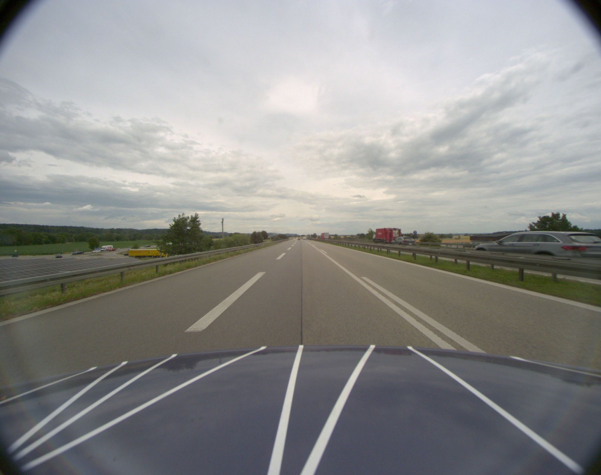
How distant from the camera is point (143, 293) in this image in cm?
687

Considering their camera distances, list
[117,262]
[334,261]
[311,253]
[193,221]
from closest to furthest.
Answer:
[334,261], [311,253], [193,221], [117,262]

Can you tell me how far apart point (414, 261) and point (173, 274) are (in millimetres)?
13489

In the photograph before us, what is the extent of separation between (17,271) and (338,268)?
220 ft

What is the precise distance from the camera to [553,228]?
136ft

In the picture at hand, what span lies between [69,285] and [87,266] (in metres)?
67.8

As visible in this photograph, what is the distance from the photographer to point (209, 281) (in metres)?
8.43

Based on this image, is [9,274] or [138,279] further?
[9,274]

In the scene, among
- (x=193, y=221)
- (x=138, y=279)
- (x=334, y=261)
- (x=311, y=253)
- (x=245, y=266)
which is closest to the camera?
(x=138, y=279)

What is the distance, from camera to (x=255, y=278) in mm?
8733

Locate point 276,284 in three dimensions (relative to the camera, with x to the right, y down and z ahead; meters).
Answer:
(-0.93, 1.59, 7.62)

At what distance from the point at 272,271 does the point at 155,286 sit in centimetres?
474

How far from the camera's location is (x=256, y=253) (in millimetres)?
23587

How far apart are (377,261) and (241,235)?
3398 cm

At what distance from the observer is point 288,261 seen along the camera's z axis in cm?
1435

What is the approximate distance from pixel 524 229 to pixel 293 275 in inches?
2390

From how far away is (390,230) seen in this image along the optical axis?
42240mm

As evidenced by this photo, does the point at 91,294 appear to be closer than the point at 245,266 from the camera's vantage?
Yes

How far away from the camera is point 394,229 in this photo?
41015 mm

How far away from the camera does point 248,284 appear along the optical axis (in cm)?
775

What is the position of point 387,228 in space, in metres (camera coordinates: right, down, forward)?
(17.57, -2.38, 43.36)

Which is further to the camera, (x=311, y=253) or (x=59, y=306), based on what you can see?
(x=311, y=253)

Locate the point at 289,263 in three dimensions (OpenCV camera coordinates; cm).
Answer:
(-76, 151, 1356)
